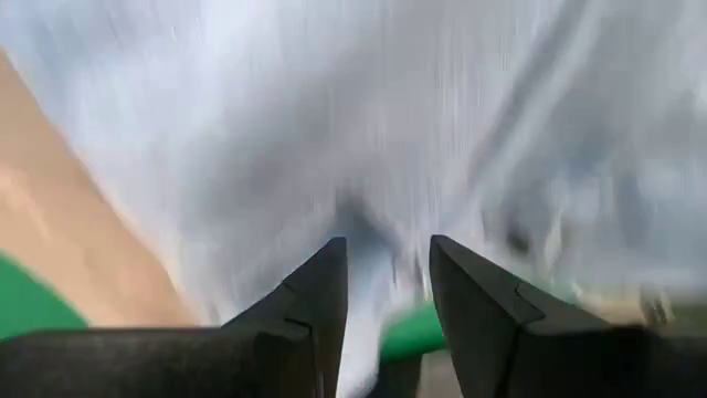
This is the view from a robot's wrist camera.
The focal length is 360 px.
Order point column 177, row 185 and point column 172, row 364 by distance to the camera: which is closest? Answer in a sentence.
Point column 172, row 364 is nearer the lens.

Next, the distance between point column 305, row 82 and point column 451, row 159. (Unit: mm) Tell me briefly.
Around 109 mm, point to point.

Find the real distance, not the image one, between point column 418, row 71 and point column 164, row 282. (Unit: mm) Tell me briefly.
About 187 mm apart.

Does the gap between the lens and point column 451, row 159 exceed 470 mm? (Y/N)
N

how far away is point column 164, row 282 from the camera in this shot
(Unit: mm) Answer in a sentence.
That's 198 mm.

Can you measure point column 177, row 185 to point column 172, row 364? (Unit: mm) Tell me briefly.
~170 mm

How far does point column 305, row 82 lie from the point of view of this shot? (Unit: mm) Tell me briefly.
Approximately 186 mm.

